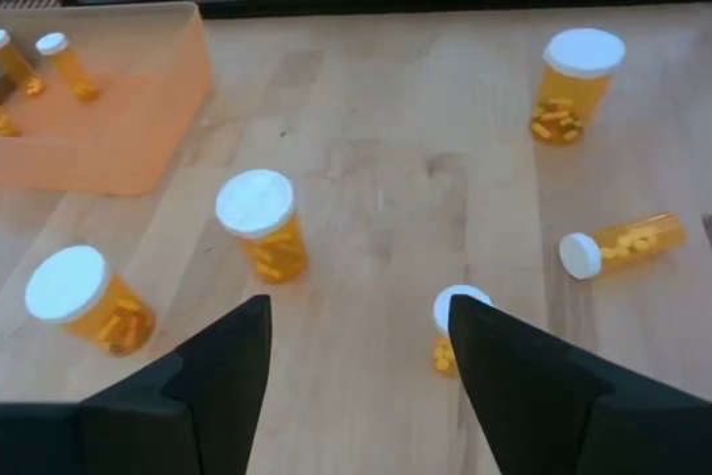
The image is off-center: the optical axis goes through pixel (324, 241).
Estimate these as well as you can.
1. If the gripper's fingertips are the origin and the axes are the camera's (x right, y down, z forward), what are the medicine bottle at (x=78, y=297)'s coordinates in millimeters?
-137, 10, 110
